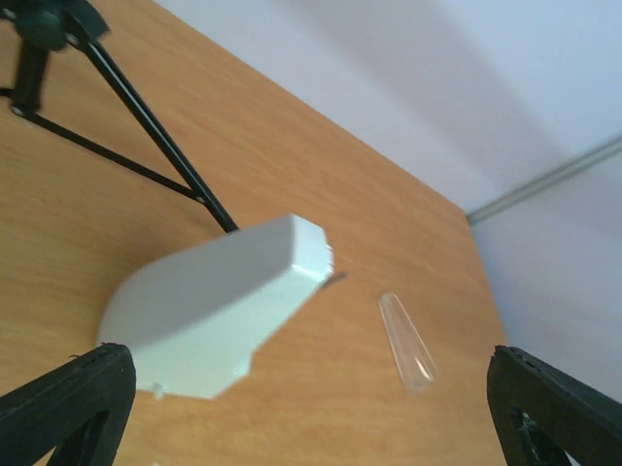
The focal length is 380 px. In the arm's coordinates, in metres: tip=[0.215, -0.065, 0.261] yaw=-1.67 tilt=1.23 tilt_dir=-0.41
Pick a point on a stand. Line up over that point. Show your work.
Stand: pixel (51, 24)
Where the gripper would land: (53, 455)
Gap right in the picture ≈ -0.116 m
Gap up in the picture ≈ 0.210 m
Picture right, in the arm's axes = (cos(yaw), sin(yaw)) = (cos(-1.67), sin(-1.67)) = (-0.099, -0.995)
Picture up, in the arm's axes = (-sin(yaw), cos(yaw)) = (0.995, -0.099)
Move = gap right × picture right + gap up × picture up = -0.116 × (-0.099, -0.995) + 0.210 × (0.995, -0.099) = (0.220, 0.095) m
Target = tip + move = (0.215, -0.065) + (0.220, 0.095) = (0.435, 0.030) m
Length of the move = √(0.220² + 0.095²) = 0.240 m
Lined up already (within 0.02 m)? 0.240 ≥ 0.02, so no
